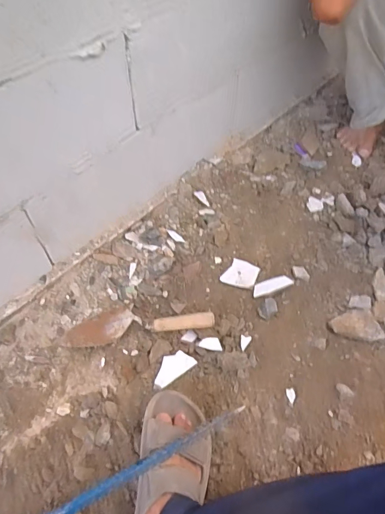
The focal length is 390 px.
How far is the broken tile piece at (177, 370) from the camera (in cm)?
74.3
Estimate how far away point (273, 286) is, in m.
0.843
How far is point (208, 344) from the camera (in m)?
0.762
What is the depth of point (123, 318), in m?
0.759
